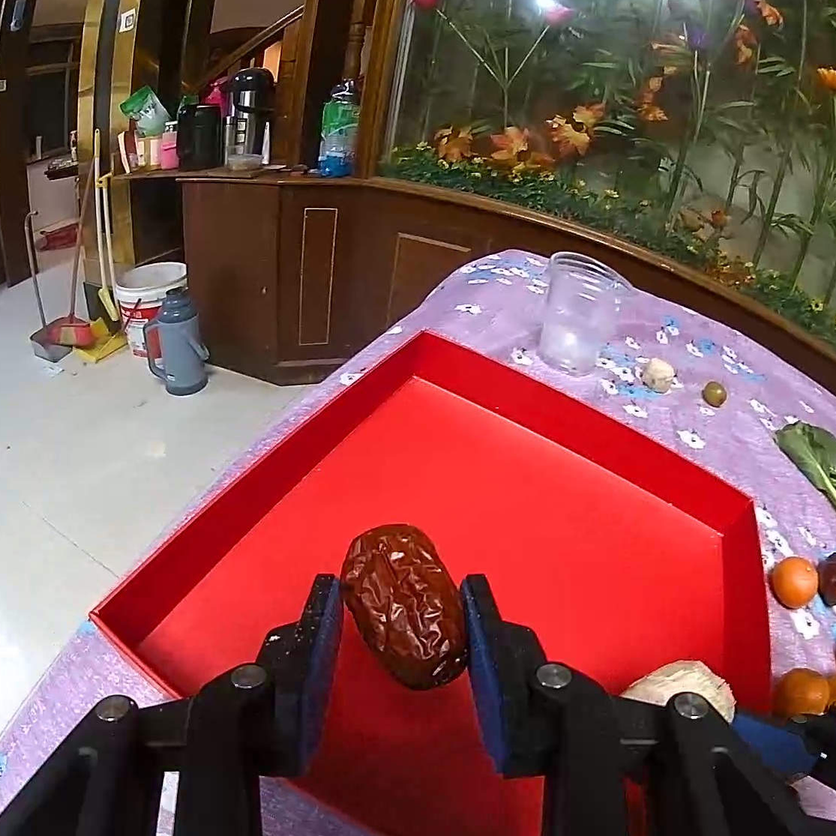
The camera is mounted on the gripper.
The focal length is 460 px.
**Question:** The red tray at [604, 542] is fixed in place; which horizontal direction should the dark rough fruit at [396, 585] be shifted to reach it?
**Answer:** Right

**Question:** The dark rough fruit at [396, 585] stays put; to reach it, must the red tray at [604, 542] move farther from the camera or closer to it?
**Answer:** Closer

**Question:** Does the dark rough fruit at [396, 585] have a width smaller than 40 mm?
**Answer:** Yes

